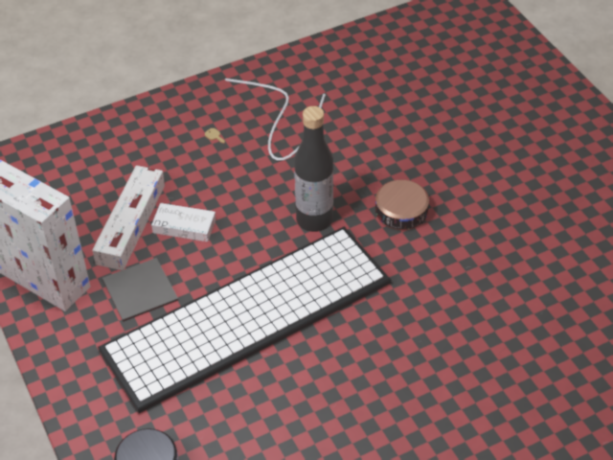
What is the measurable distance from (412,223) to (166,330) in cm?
42.8

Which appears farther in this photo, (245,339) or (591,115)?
(591,115)

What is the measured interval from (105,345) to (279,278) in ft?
0.919

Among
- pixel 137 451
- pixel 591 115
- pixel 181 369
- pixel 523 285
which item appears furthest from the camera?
pixel 591 115

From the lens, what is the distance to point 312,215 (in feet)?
6.136

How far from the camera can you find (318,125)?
5.730 feet

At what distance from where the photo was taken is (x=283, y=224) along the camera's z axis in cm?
191.2

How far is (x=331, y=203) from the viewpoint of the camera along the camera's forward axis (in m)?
1.878

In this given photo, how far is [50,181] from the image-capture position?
1981mm

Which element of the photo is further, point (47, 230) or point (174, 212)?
point (174, 212)

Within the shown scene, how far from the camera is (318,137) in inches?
69.50

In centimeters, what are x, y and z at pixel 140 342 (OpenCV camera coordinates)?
(-24.4, 16.5, 174.1)

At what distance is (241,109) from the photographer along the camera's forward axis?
2091 millimetres

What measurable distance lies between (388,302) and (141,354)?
37.9cm

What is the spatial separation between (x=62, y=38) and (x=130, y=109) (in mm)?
1494

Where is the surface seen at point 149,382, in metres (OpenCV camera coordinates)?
(-0.223, 0.218, 1.694)

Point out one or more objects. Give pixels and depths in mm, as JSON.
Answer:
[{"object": "tile", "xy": [140, 289], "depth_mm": 1819}]

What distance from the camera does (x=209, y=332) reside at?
5.747 ft
